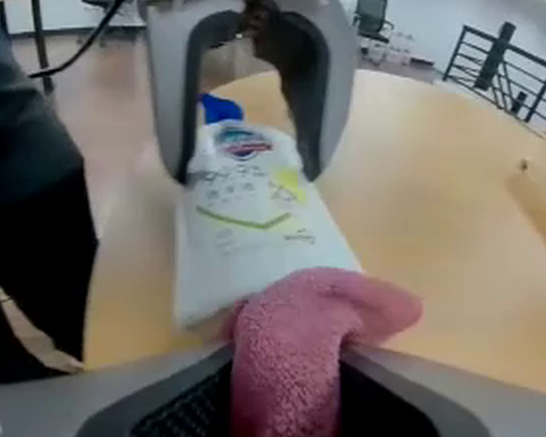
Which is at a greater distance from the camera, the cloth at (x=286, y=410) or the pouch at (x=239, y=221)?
the pouch

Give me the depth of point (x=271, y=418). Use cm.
7.8 centimetres

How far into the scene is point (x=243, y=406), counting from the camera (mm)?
84 millimetres

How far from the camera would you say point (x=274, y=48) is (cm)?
15.9 centimetres

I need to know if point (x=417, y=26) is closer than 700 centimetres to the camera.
yes

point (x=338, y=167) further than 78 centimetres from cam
no

